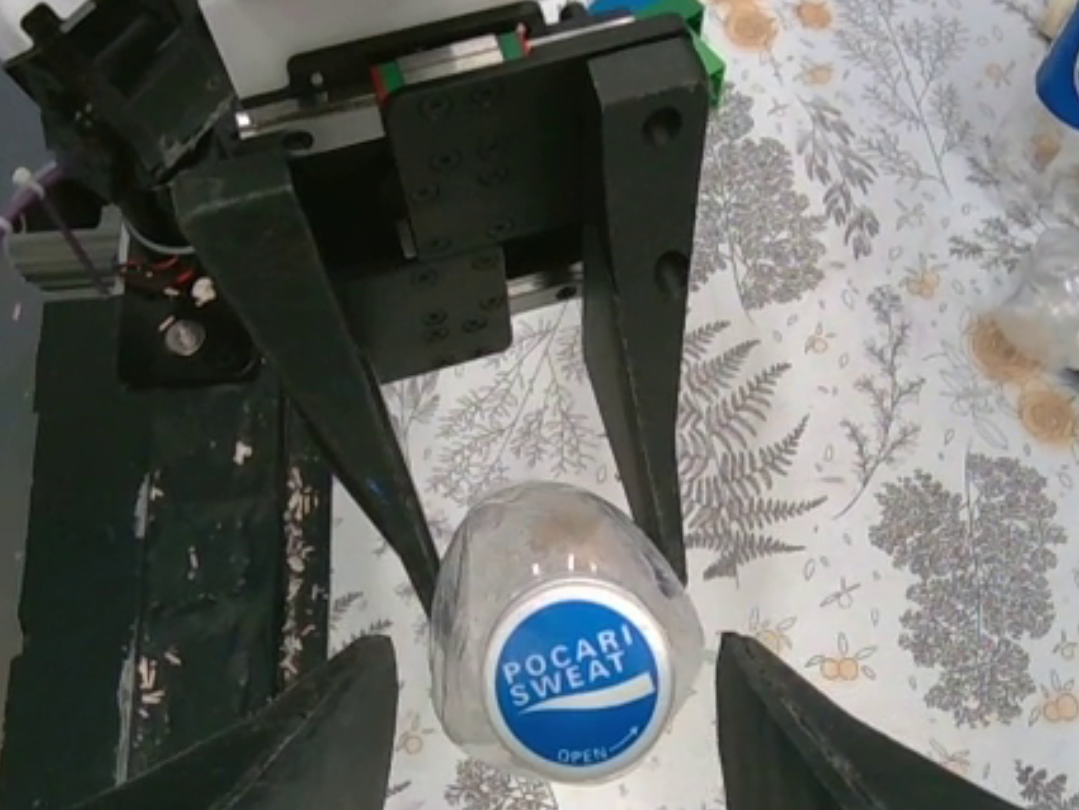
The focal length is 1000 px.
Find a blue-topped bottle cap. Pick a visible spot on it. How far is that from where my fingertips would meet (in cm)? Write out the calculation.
Where the fingertips would meet: at (555, 657), depth ≈ 14.9 cm
Blue-topped bottle cap: at (577, 658), depth ≈ 14.8 cm
Ahead = object depth - fingertip depth = 14.8 - 14.9 = -0.1 cm
Right of the fingertips ≈ 0.3 cm
Down from the fingertips ≈ 0.0 cm
Straight-line distance = √(ahead² + right² + down²) = √((-0.1)² + 0.3² + 0.0²) = 0.3 cm
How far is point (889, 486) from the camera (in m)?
0.470
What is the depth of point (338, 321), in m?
0.201
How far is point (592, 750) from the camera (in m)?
0.147
